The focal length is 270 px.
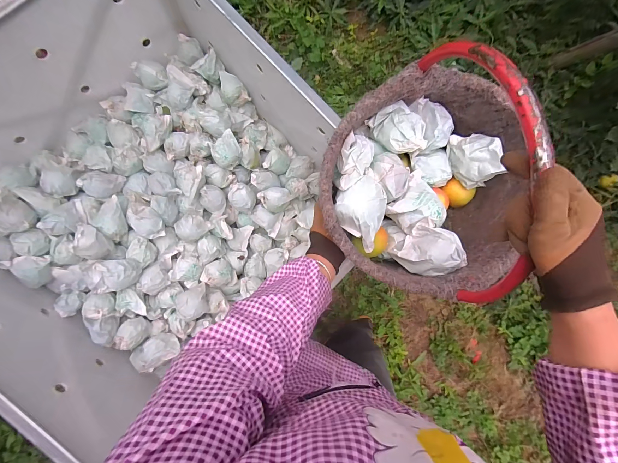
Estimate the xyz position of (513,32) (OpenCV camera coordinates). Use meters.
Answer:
(1.094, -1.061, 1.467)

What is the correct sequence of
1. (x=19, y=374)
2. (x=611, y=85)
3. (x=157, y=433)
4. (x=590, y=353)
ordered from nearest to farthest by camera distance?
(x=157, y=433), (x=590, y=353), (x=19, y=374), (x=611, y=85)

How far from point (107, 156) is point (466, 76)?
1109 mm

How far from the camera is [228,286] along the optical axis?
1.056 metres

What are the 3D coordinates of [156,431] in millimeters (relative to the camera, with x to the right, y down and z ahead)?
(-112, 147, 201)

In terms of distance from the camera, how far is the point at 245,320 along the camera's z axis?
333 millimetres

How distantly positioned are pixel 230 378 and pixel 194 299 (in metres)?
0.766

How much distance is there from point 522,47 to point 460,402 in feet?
6.221

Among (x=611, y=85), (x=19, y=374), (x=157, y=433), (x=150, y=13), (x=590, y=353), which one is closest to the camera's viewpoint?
(x=157, y=433)

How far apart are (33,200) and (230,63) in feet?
2.576

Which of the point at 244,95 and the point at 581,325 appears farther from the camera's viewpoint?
the point at 244,95

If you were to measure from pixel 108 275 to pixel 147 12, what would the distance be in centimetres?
86.0

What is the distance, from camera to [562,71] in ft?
4.531

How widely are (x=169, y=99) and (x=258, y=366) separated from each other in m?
1.046

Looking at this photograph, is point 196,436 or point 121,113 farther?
point 121,113

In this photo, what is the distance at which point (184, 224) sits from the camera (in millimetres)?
966

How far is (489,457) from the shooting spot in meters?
1.427

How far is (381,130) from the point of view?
1.740 ft

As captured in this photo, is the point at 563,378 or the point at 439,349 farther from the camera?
the point at 439,349

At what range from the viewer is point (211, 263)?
3.390 ft

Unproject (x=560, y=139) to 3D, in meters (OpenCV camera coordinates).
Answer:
(1.308, -0.476, 1.427)

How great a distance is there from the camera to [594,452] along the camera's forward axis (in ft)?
0.767

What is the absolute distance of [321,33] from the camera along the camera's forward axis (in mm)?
1420
